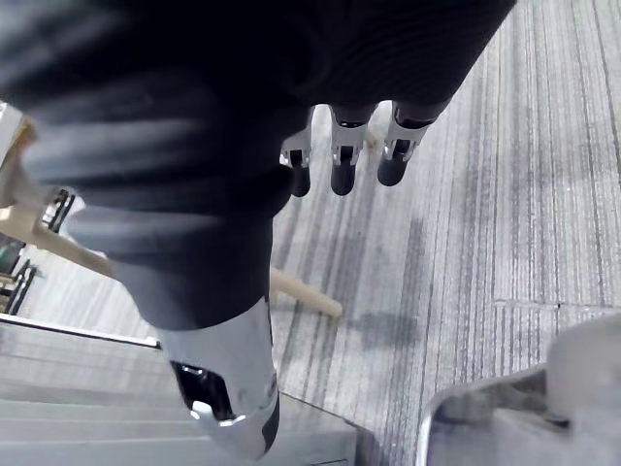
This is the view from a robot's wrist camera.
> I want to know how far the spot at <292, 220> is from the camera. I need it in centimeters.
It's about 64.4cm away.
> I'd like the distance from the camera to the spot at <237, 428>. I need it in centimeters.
6.4cm, roughly.
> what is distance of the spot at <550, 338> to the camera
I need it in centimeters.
Roughly 29.7cm.
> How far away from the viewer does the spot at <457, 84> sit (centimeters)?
About 8.8cm from the camera.
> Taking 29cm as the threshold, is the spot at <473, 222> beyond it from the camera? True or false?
true
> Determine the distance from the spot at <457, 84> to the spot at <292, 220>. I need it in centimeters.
Roughly 56.0cm in a straight line.
